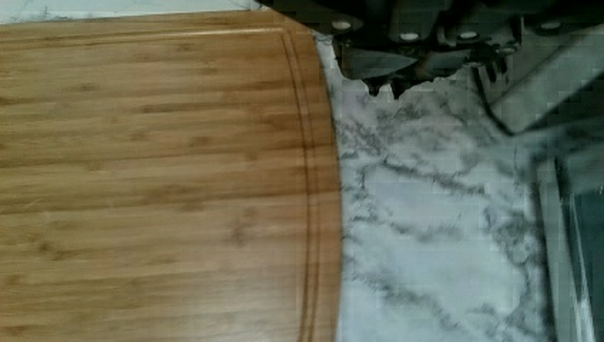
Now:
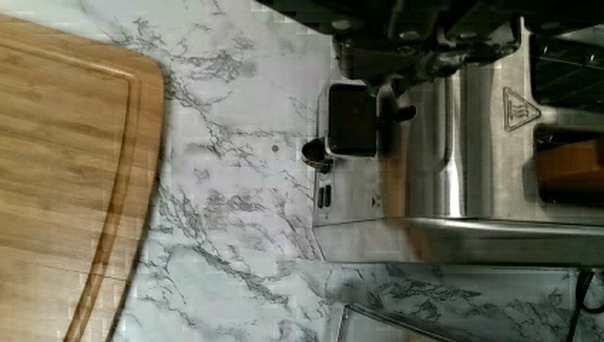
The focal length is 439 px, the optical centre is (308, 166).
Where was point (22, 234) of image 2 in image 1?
[242, 185]
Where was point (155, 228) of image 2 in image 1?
[343, 156]
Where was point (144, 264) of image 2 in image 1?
[344, 190]
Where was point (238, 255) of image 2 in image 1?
[422, 160]
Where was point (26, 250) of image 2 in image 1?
[250, 197]
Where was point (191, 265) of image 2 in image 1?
[384, 180]
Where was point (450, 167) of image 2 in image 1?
out of view
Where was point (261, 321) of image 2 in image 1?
[465, 214]
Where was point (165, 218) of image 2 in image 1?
[348, 145]
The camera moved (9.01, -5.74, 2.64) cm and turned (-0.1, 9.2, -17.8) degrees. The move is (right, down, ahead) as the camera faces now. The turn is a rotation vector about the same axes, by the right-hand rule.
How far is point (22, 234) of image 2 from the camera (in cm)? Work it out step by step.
In image 1: (242, 185)
Lens distortion: small
Without the rotation = (242, 185) rotated by (0.1, -9.2, 17.8) degrees = (166, 152)
Shift in x = 166 - 22 = 144 px
Pixels from centre = 166 - 308 = -142 px
Depth = (focal length * move right - pixels from centre * move ahead) / shift = (439 * 9.01 - (-142) * 2.64) / 144 = (3955.39 - (-374.88)) / 144 = 4330.27 / 144 = 30.1 cm
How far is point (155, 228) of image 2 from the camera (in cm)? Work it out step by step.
In image 1: (343, 156)
Lens distortion: small
Without the rotation = (343, 156) rotated by (0.1, -9.2, 17.8) degrees = (275, 156)
Shift in x = 275 - 155 = 120 px
Pixels from centre = 275 - 308 = -33 px
Depth = (focal length * move right - pixels from centre * move ahead) / shift = (439 * 9.01 - (-33) * 2.64) / 120 = (3955.39 - (-87.12)) / 120 = 4042.51 / 120 = 33.7 cm
